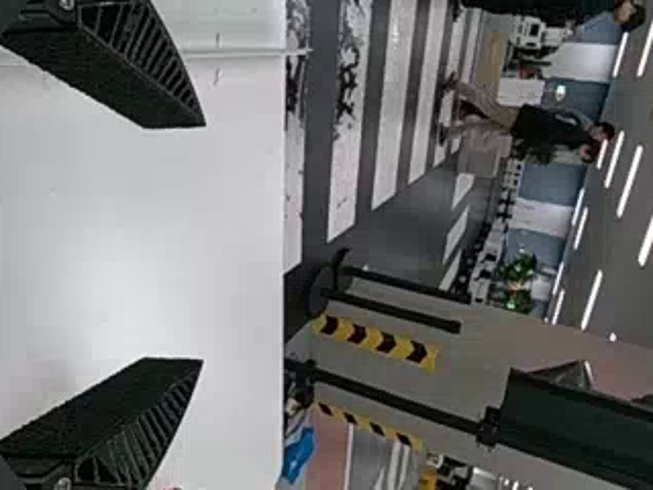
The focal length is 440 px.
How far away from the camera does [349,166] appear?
9.178 feet

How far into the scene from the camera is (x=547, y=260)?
1408.5cm

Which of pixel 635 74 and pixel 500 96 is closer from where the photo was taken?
pixel 500 96

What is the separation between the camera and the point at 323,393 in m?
2.950

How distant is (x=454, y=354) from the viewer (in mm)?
2527

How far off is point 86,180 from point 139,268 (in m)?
0.108

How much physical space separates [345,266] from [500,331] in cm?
110.4

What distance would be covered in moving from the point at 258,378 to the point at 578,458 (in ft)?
4.457

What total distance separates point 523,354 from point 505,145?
6247mm

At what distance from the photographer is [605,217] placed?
28.473 feet

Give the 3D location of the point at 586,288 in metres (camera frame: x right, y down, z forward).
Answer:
(5.351, 0.905, 8.668)

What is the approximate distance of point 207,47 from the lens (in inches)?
18.49

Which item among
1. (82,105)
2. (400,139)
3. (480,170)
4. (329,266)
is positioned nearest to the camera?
(82,105)

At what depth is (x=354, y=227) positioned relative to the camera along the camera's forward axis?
122.99 inches

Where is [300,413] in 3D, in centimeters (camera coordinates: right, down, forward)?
(-15.4, 106.1, 280.6)

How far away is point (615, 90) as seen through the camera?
443.61 inches

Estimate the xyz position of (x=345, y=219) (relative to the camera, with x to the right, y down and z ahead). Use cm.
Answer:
(13.5, -17.0, 295.0)

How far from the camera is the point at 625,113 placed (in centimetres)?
913.1

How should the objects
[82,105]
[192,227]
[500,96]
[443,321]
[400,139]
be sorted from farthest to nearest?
1. [500,96]
2. [400,139]
3. [443,321]
4. [192,227]
5. [82,105]

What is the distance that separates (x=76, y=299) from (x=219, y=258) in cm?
18.9

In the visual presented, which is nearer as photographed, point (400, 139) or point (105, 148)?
point (105, 148)

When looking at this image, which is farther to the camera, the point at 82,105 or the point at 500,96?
the point at 500,96

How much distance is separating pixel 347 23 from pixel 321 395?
2.276 meters
